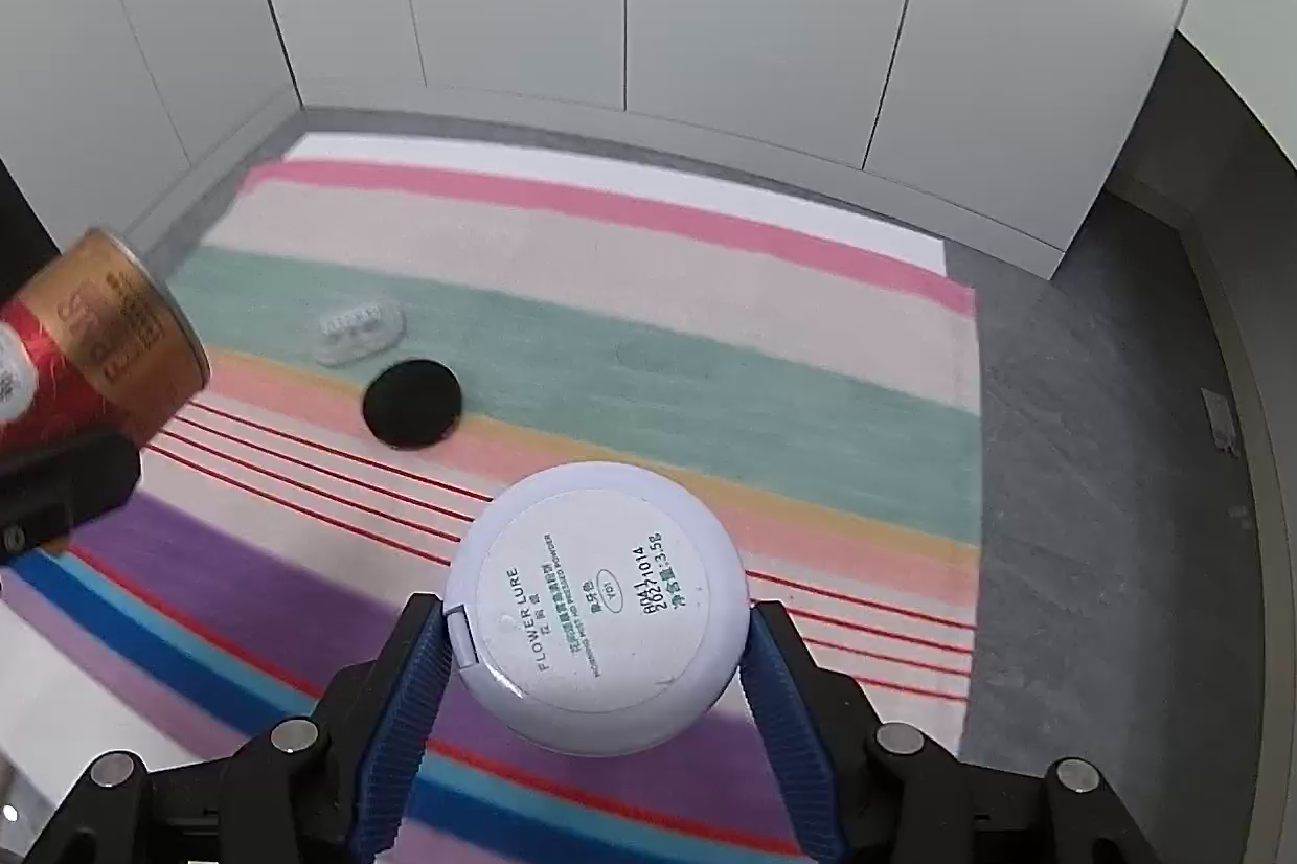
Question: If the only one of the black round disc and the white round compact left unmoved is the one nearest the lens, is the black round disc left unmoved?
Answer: No

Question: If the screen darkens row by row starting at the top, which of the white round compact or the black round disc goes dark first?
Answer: The black round disc

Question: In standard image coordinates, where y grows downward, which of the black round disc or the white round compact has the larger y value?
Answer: The white round compact

